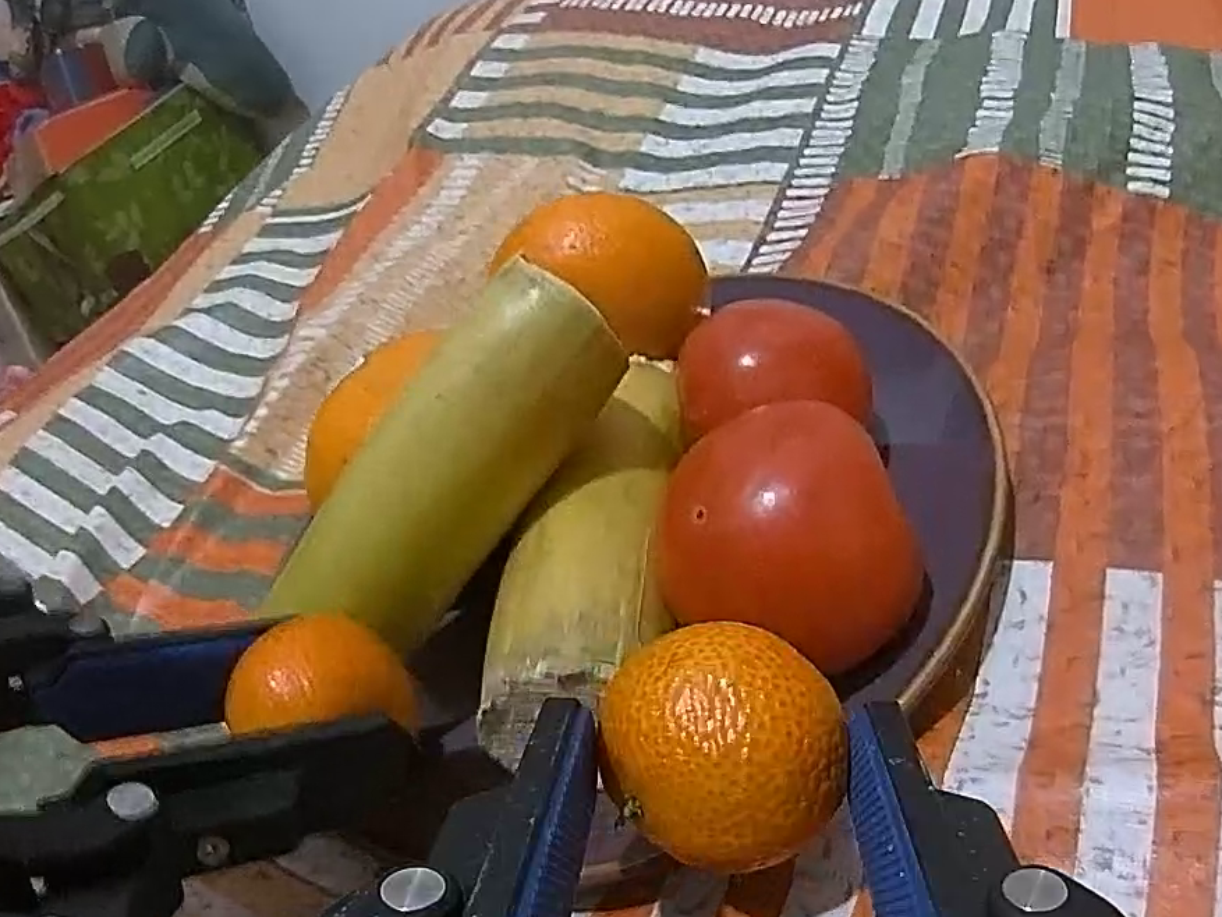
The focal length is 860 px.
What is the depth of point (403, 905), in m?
0.073
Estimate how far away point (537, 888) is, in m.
0.081
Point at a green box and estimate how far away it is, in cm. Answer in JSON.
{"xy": [123, 209], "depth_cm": 113.4}
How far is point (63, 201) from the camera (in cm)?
104.9
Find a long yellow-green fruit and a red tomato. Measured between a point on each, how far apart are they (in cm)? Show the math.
Long yellow-green fruit: pixel (517, 378), depth ≈ 15.8 cm
Red tomato: pixel (780, 530), depth ≈ 14.1 cm
Gap in the image plane ≈ 5.6 cm
Depth gap = 15.8 − 14.1 = 1.7 cm
Total distance = √(gap in the image plane² + depth gap²) = √(5.6² + 1.7²) = 5.9 cm
